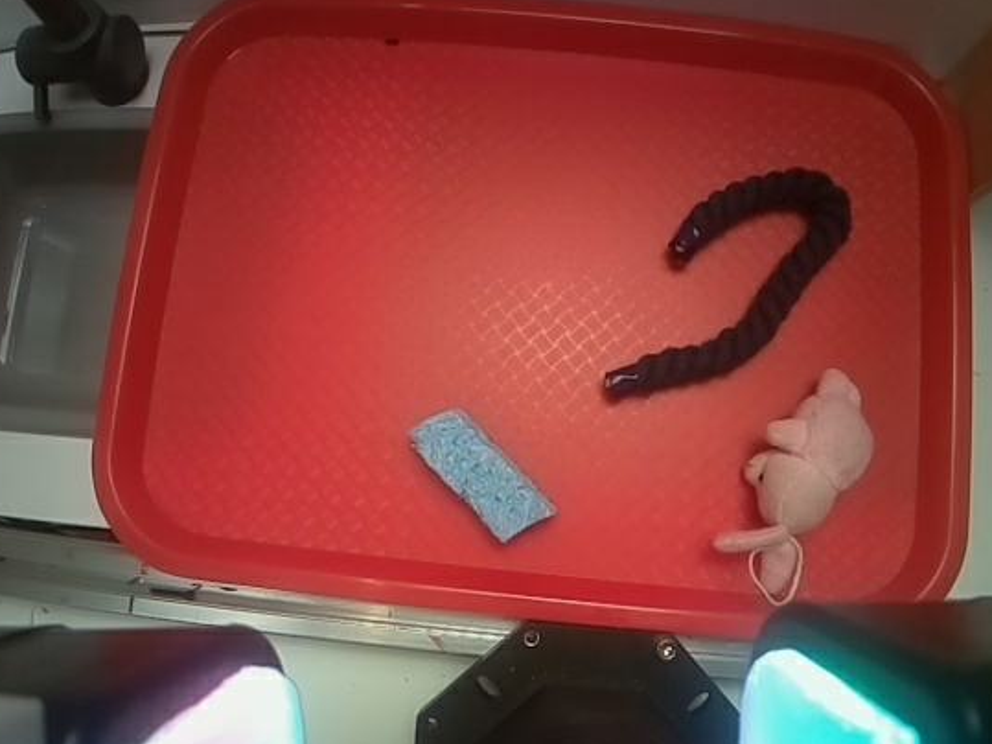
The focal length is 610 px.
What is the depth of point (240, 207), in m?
0.309
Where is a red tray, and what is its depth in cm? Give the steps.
Position in the image: (275, 170)
Opposite edges: (125, 271), (969, 352)
Size in pixels = √((969 − 125)² + (352 − 271)²) = 848 px
Physical size ≈ 41.5 cm
Distance from the camera = focal length × physical size / size in pixels = 610 × 41.5 / 848 = 29.9 cm
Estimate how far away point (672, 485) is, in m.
0.289
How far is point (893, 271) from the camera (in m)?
0.297
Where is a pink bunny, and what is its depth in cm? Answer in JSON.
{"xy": [803, 468], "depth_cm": 26.0}
